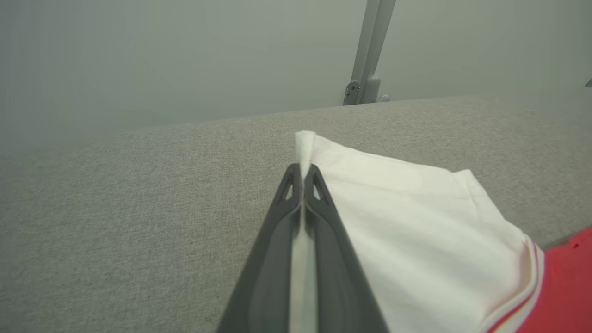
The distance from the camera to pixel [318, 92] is 58.2 centimetres.
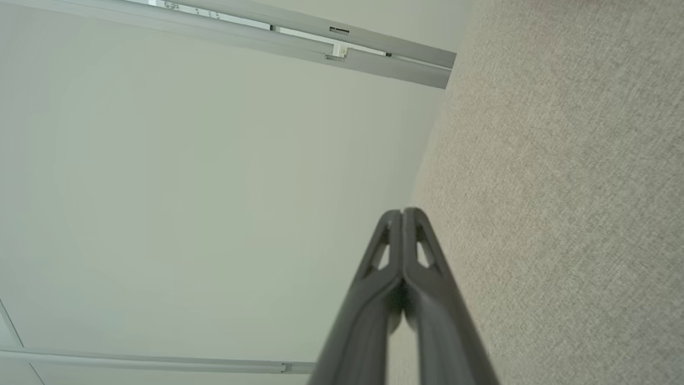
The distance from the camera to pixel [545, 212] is 20.5 centimetres.
